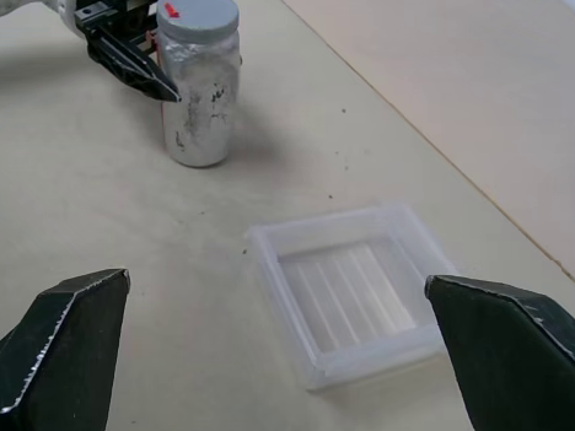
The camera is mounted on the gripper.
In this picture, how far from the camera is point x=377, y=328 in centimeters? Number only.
28.6
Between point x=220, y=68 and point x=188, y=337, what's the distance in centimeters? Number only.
16.3
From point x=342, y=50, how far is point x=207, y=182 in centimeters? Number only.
24.2
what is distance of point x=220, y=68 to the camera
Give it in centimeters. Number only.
30.2
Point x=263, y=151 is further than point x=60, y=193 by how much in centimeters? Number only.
6.8
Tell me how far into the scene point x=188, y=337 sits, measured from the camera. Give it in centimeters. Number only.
26.0
